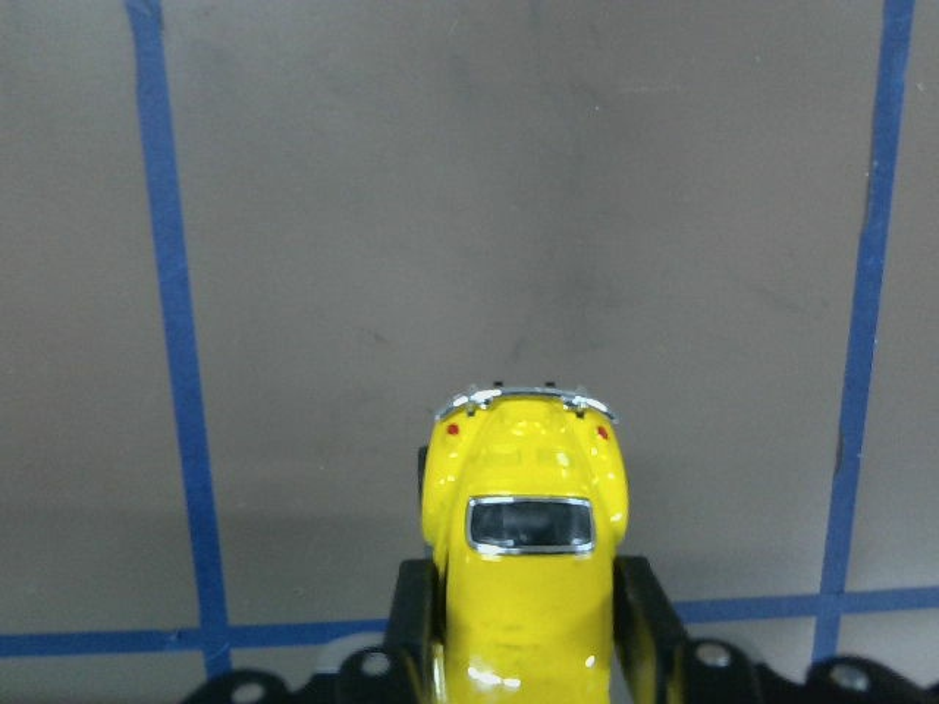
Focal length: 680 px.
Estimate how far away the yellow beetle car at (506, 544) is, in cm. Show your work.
True size ≈ 4.3 cm
Endpoints: (430, 544), (616, 544)
Size in the image = 616 - 430 = 186 px
Depth = focal length * true size / size in the image = 680 * 4.3 / 186 = 15.7 cm
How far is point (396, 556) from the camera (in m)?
0.254
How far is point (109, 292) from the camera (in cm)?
22.6
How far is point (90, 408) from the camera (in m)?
0.235
